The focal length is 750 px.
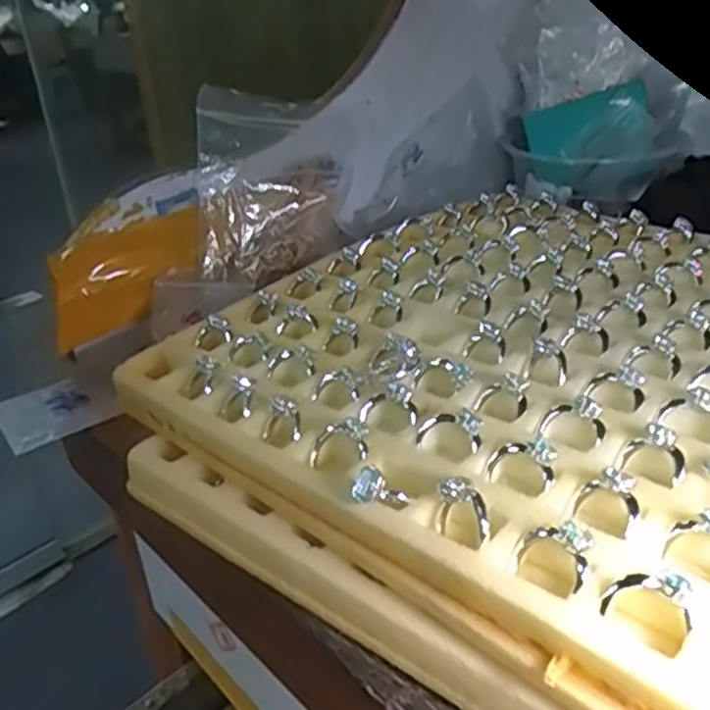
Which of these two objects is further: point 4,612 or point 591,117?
point 4,612

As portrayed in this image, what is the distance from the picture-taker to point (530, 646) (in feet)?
0.572

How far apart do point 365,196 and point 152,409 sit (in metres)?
0.219

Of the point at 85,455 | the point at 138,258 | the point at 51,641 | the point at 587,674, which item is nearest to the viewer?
the point at 587,674

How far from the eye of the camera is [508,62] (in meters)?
0.485

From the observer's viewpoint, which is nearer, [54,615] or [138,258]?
[138,258]

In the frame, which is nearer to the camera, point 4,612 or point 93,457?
point 93,457

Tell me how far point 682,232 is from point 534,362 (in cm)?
14.9

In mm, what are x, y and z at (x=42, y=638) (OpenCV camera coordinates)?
(-609, 554, 1458)

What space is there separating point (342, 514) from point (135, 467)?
0.101 metres

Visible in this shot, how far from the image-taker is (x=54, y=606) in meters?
1.487

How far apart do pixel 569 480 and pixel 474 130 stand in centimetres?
32.1

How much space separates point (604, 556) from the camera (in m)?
0.181

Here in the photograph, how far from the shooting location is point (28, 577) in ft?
4.986

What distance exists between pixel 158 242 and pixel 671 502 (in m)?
0.273

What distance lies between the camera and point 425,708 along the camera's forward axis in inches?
7.54

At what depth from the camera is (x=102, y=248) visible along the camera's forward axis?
1.179 feet

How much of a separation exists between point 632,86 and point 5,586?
1508mm

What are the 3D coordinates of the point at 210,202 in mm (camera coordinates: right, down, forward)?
(-72, -76, 373)

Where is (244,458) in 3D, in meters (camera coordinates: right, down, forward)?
(-0.036, 0.034, 0.243)

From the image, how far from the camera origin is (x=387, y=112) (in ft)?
1.448

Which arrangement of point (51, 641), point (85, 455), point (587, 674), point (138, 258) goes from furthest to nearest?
point (51, 641)
point (138, 258)
point (85, 455)
point (587, 674)

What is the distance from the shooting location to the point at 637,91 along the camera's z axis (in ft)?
1.416
